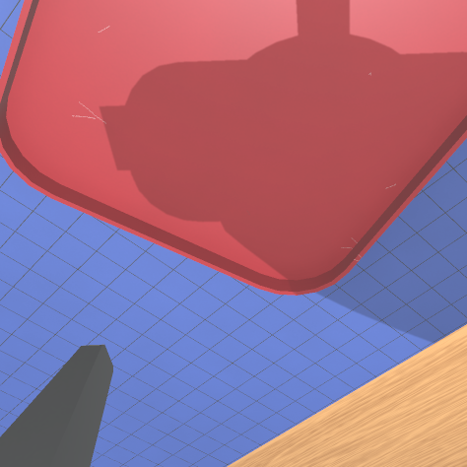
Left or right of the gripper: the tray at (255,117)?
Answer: Hmm, left.
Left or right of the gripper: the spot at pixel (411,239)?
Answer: Hmm, right.
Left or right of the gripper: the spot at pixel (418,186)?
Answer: Hmm, right.
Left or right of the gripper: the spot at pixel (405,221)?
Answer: Hmm, right.
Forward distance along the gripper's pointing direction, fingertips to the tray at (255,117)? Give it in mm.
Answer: Something like 131 mm.
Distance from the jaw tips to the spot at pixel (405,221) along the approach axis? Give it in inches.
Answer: 5.2 in ahead.
